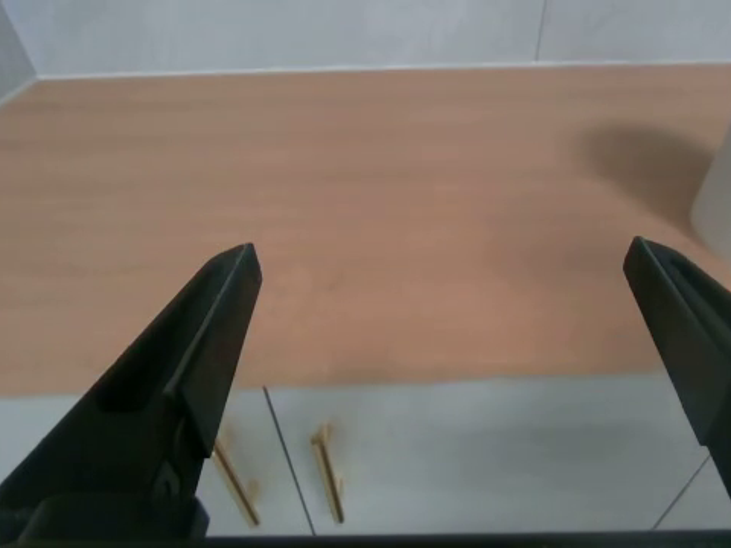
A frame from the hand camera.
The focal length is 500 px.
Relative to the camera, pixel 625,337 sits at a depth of 34.0 centimetres.
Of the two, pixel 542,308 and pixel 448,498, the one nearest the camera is pixel 542,308.
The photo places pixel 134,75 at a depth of 79.3 centimetres.
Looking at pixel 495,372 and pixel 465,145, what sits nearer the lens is pixel 495,372.
